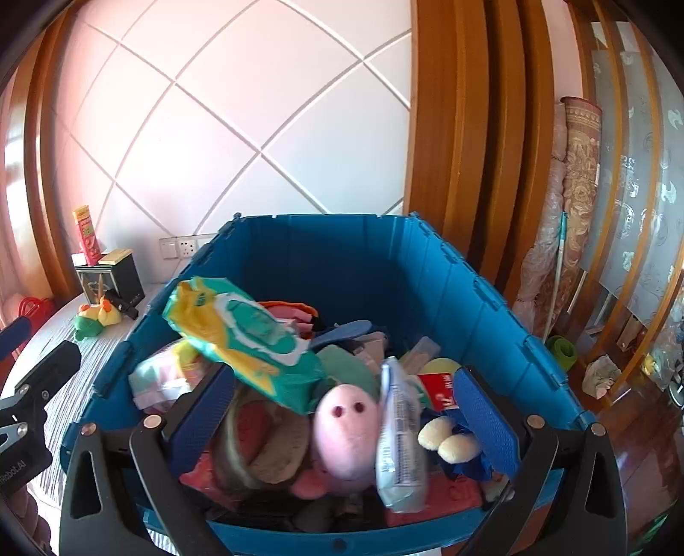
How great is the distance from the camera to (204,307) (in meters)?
0.18

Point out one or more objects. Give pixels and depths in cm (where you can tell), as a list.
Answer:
- teddy bear [449, 440]
- container [431, 273]: 41.4 cm
- pink plush [344, 427]: 14.5 cm

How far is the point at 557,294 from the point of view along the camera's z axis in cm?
77.0

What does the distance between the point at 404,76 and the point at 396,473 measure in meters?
0.85

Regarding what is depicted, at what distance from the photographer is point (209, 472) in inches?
5.47

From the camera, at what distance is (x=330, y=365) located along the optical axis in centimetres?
24.8

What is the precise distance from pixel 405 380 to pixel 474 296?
0.17 meters

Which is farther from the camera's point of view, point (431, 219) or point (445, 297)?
point (431, 219)

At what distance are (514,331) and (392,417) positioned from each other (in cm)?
15.4

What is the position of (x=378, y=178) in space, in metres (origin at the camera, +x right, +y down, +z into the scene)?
(0.111, -0.329, 0.723)

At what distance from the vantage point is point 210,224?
0.75 metres

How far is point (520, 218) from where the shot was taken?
65.7 centimetres

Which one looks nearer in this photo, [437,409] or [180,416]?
[180,416]

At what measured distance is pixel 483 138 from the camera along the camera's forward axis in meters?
0.53

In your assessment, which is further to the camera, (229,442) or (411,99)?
(411,99)

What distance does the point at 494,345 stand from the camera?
0.24 m

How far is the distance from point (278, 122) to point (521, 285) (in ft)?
3.12

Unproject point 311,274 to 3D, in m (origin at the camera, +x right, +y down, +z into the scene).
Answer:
(-0.064, -0.035, 0.590)
